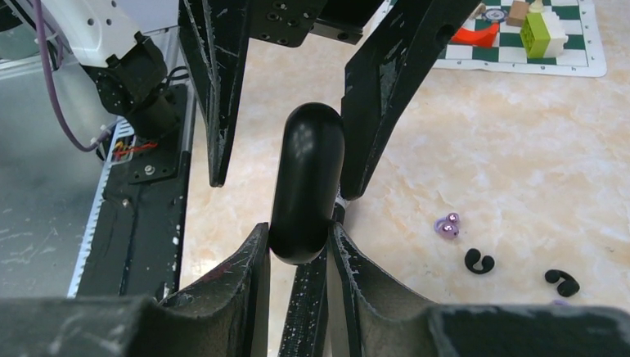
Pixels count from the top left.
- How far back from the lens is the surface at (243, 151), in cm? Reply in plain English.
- The camera is 49.2 centimetres from the surface at (243, 151).
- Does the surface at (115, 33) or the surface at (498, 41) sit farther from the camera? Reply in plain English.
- That would be the surface at (498, 41).
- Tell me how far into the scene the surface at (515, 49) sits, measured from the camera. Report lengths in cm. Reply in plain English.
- I'd say 52.5 centimetres.
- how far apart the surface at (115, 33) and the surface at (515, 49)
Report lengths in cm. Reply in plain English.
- Around 53.9 centimetres, point to point.
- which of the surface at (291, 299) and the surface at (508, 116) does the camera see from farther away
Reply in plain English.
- The surface at (508, 116) is the more distant one.
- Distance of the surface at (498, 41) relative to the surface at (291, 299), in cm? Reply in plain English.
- Close to 49.0 centimetres.
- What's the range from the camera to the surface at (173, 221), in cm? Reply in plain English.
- It's 43.8 centimetres away.
